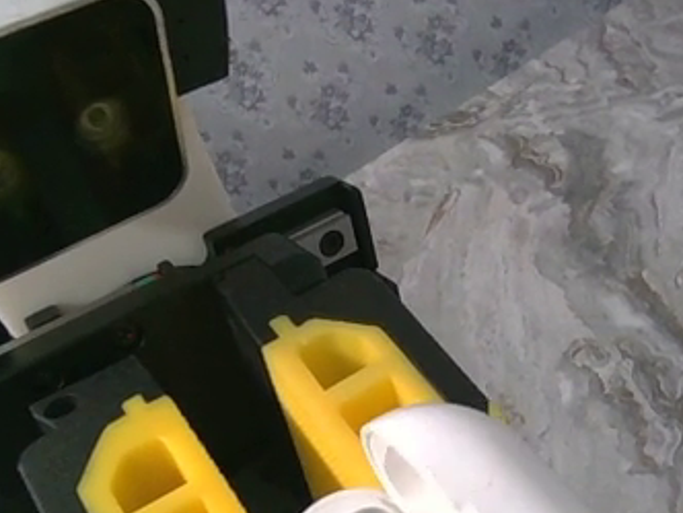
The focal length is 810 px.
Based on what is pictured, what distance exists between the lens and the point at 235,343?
151 millimetres

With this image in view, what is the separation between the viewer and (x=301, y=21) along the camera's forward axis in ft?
2.377

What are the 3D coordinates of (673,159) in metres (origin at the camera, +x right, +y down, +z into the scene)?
(0.232, -0.067, 0.579)

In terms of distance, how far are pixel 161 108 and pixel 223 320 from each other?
43 millimetres

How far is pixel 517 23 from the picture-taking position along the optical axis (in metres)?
0.794

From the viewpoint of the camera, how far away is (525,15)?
0.792m

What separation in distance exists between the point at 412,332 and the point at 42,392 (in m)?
0.065

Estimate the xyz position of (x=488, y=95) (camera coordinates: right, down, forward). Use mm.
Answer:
(129, -140, 730)

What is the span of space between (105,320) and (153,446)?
0.098 feet

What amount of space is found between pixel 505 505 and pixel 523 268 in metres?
0.497

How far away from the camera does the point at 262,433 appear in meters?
0.161

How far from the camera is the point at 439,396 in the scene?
125mm

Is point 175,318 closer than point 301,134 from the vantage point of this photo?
Yes

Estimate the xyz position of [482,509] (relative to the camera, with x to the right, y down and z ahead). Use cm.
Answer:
(1.6, 2.8, 8.7)

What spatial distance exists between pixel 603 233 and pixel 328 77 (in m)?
0.315

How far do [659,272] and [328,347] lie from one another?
0.434 metres

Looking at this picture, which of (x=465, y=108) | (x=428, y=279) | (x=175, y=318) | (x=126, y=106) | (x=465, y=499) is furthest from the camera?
(x=465, y=108)

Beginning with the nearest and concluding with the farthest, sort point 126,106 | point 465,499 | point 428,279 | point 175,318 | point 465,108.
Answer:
1. point 465,499
2. point 126,106
3. point 175,318
4. point 428,279
5. point 465,108

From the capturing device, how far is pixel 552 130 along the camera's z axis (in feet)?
2.160

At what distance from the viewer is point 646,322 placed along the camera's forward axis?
0.496m

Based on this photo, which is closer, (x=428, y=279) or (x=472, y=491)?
(x=472, y=491)

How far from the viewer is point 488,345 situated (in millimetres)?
537

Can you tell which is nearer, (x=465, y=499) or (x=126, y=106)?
(x=465, y=499)
